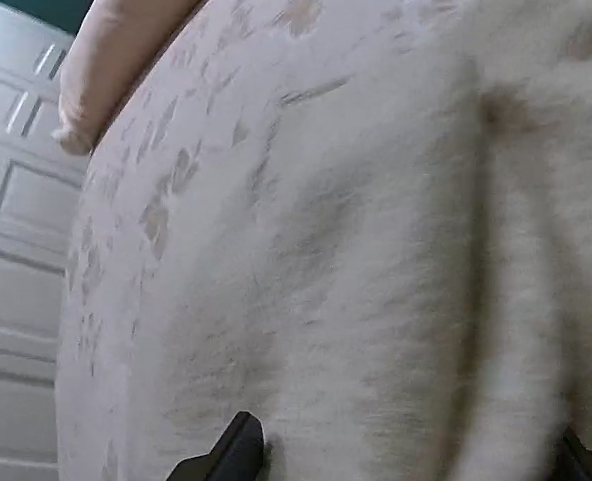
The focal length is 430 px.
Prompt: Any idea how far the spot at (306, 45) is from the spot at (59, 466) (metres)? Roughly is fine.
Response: 0.69 m

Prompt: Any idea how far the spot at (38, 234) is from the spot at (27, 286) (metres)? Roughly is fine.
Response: 0.19 m

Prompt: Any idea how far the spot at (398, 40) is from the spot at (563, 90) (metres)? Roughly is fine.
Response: 0.12 m

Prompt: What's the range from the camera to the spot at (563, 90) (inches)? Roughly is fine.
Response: 5 in

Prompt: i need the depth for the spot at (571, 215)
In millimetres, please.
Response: 120 mm

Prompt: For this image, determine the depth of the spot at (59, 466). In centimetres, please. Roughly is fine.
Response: 56 cm

